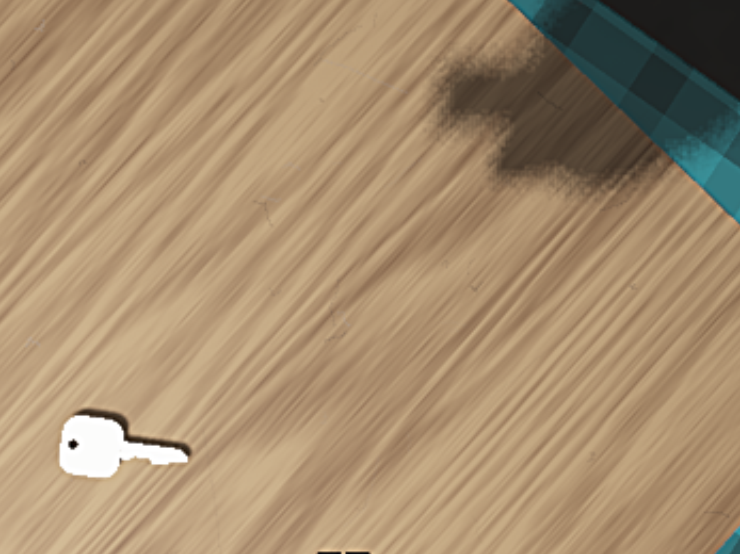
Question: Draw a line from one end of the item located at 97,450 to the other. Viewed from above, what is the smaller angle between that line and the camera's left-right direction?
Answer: roughly 9 deg

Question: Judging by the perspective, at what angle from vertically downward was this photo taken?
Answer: roughly 7 deg

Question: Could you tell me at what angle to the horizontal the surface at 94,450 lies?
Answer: roughly 0 deg

